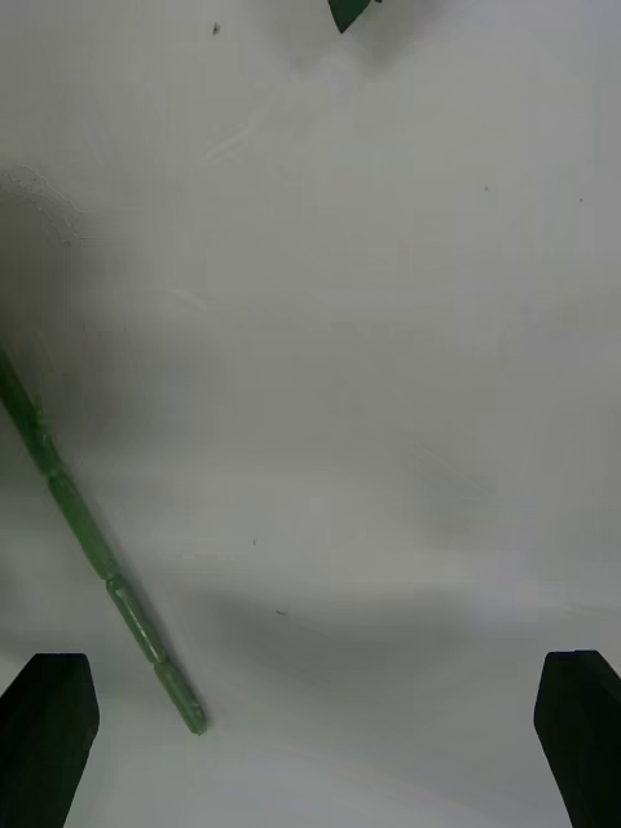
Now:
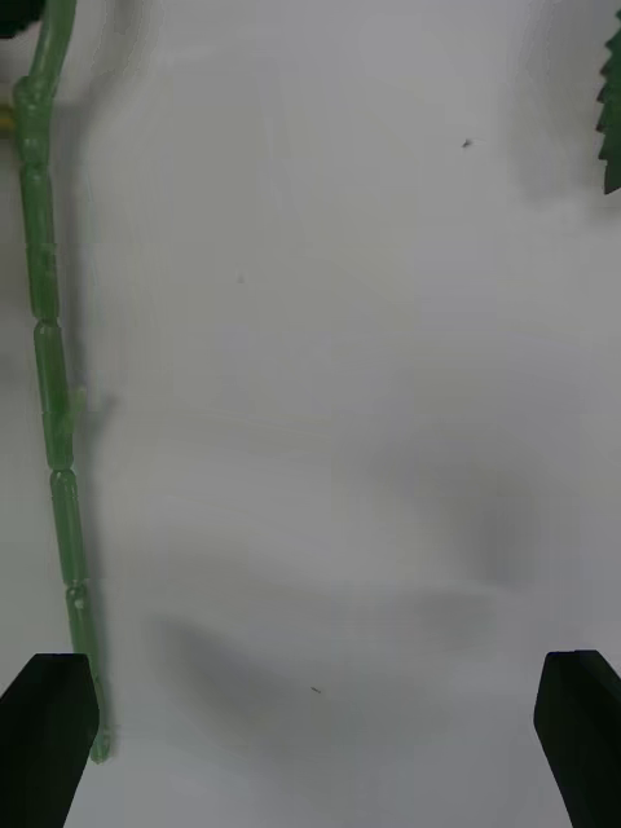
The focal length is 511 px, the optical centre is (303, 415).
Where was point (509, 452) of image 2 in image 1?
[367, 333]
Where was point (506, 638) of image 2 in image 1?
[433, 522]
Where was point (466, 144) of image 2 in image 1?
[215, 30]
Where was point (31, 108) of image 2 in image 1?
out of view
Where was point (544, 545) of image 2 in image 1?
[435, 419]
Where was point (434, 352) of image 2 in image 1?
[260, 253]
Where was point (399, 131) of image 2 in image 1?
[147, 40]
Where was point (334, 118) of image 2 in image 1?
[85, 48]
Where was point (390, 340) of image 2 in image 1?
[216, 254]
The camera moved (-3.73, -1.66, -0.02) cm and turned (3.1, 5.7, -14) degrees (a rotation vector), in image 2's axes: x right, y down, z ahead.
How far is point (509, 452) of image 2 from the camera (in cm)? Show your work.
Same point in image 1: (367, 333)
Lens distortion: small
Corrected for the turn = (367, 333) rotated by (-3.1, -5.7, 14) degrees = (330, 373)
Parallax in x = 330 - 509 = -179 px
Pixels from centre = 330 - 303 = 27 px
Depth = (focal length * move right - pixels from centre * move ahead) / parallax = (511 * (-3.73) - 27 * (-0.02)) / (-179) = (-1906.03 - (-0.54)) / (-179) = -1905.49 / (-179) = 10.6 cm
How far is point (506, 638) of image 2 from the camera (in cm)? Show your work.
Same point in image 1: (433, 522)
Lens distortion: small
Corrected for the turn = (433, 522) rotated by (-3.1, -5.7, 14) degrees = (349, 571)
Parallax in x = 349 - 506 = -157 px
Pixels from centre = 349 - 303 = 46 px
Depth = (focal length * move right - pixels from centre * move ahead) / parallax = (511 * (-3.73) - 46 * (-0.02)) / (-157) = (-1906.03 - (-0.92)) / (-157) = -1905.11 / (-157) = 12.1 cm
